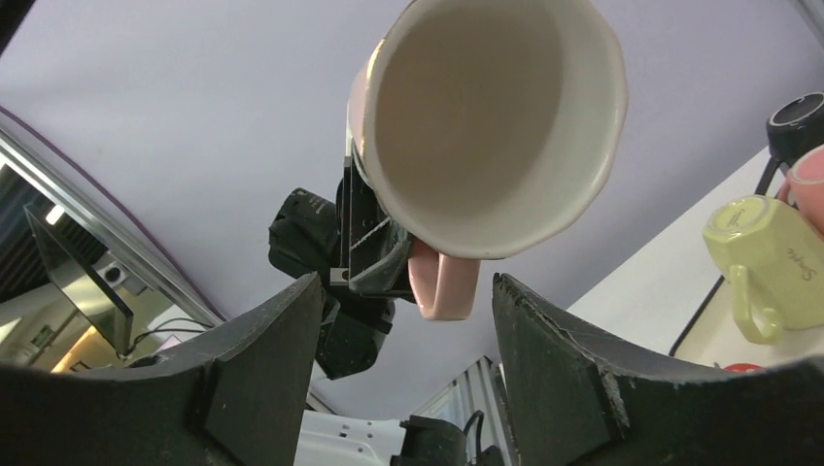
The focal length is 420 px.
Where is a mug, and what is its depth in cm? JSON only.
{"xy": [765, 245], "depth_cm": 35.3}
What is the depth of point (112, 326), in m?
0.624
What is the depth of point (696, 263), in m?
0.534
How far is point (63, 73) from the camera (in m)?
0.646
